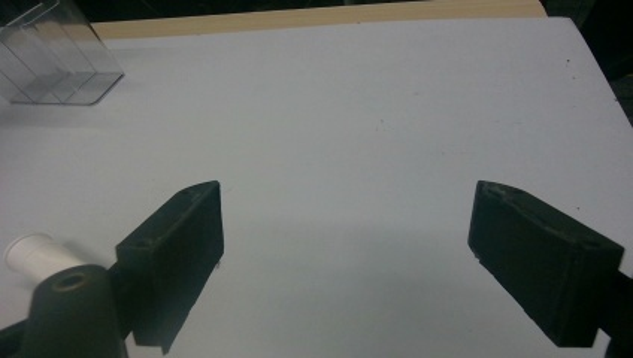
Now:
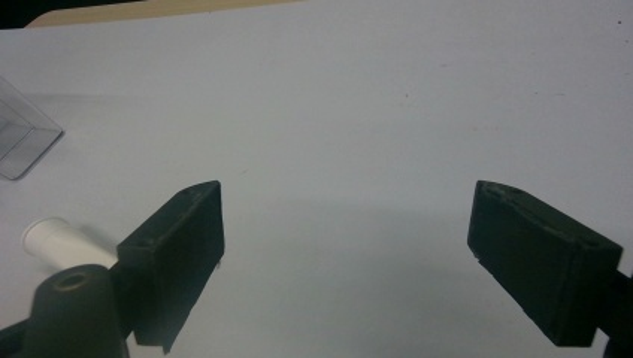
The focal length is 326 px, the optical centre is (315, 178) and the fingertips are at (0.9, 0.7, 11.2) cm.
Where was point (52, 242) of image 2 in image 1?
[36, 258]
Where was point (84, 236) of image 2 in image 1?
[68, 252]
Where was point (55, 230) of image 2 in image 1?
[39, 246]
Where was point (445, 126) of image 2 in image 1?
[418, 149]
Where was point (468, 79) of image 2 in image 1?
[438, 107]
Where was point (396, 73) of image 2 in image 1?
[373, 99]
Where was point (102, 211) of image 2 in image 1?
[86, 226]
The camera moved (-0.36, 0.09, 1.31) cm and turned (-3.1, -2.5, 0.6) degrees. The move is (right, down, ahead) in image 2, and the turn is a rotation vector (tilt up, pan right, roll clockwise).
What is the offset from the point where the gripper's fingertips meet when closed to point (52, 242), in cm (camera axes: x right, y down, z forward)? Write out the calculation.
Same point in image 1: (36, 258)
Lens distortion: small
Without the rotation = (36, 258) rotated by (3.1, 2.5, -0.6) degrees = (63, 240)
Shift in x = 63 − 52 = 11 px
Pixels from centre = 63 − 315 = -252 px
Depth = (focal length × move right − pixels from centre × move ahead) / shift = (326 × (-0.36) − (-252) × 1.31) / 11 = (-117.36 − (-330.12)) / 11 = 212.76 / 11 = 19.3 cm
Right of the camera ≈ -15.7 cm
Down from the camera ≈ 3.9 cm
From the fingertips = (right, down, depth) − fingertips = (-15.7, 3.9, 19.3) − (0.9, 0.7, 11.2) = (-16.6, 3.2, 8.1) cm
Between the fingers? no
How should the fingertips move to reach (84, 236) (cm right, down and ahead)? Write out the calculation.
Same point in image 1: (68, 252)
Lens distortion: small
Without the rotation = (68, 252) rotated by (3.1, 2.5, -0.6) degrees = (93, 234)
Shift in x = 93 − 84 = 9 px, too small to triangulate
Estimated depth ≈ 20.0 cm
Right of the camera ≈ -14.4 cm
Down from the camera ≈ 3.6 cm
From the fingertips = (right, down, depth) − fingertips = (-14.4, 3.6, 20.0) − (0.9, 0.7, 11.2) = (-15.3, 2.9, 8.8) cm
Between the fingers? no
